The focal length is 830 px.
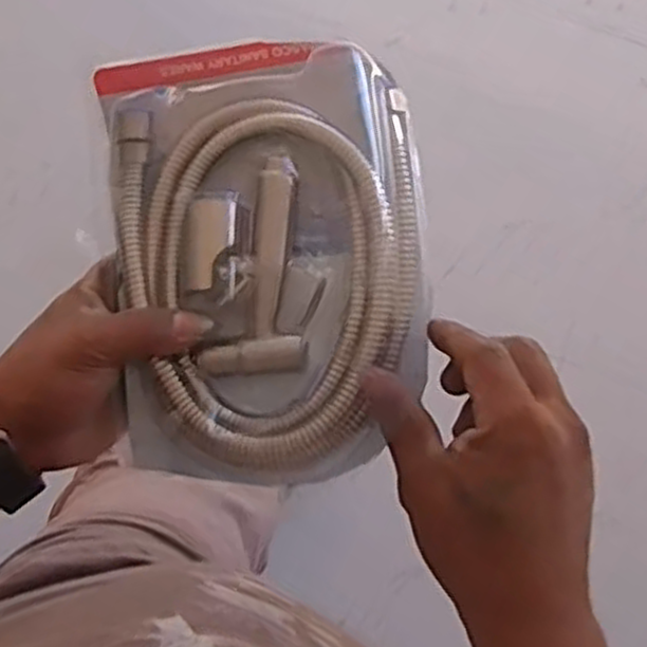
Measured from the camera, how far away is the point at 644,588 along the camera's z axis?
1.44 metres

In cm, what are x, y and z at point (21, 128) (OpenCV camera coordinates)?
(-51.0, -33.1, 135.6)

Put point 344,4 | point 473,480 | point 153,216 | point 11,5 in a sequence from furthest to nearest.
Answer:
point 344,4
point 11,5
point 153,216
point 473,480

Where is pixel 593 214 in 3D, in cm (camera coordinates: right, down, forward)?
(47.1, -19.4, 145.0)

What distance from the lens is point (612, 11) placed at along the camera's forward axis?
4.806 ft

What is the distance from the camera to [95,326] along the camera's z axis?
0.41 m

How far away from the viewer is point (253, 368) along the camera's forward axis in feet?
1.38

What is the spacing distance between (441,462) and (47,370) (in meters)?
0.19

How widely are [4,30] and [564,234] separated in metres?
1.00

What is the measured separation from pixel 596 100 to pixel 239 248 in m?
1.20

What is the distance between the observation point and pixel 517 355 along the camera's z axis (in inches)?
15.24

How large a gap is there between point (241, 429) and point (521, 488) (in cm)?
14.1

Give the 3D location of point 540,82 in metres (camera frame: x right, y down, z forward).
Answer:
(0.382, -0.426, 1.443)

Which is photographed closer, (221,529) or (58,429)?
(58,429)

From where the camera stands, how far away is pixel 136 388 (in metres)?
0.44

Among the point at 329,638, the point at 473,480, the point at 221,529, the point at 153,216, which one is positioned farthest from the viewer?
the point at 221,529

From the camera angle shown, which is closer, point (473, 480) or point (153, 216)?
point (473, 480)

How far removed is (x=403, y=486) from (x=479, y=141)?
1156 millimetres

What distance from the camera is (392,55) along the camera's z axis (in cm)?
144.3

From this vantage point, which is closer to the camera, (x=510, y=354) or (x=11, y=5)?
(x=510, y=354)

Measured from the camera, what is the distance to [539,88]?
144.3 centimetres

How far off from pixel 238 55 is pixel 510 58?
1.13m

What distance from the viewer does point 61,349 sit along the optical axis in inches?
15.59
